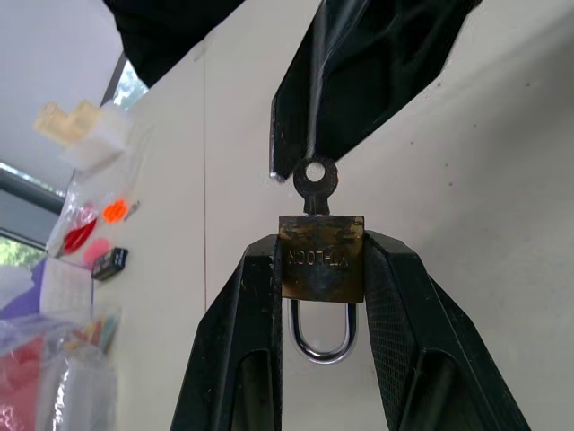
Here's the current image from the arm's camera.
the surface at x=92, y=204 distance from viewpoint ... 54 cm.
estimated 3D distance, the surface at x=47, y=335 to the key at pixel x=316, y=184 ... 33 cm.
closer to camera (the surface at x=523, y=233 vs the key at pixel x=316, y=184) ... The key at pixel x=316, y=184.
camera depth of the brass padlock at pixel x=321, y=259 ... 10 cm.
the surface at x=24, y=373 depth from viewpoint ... 30 cm.
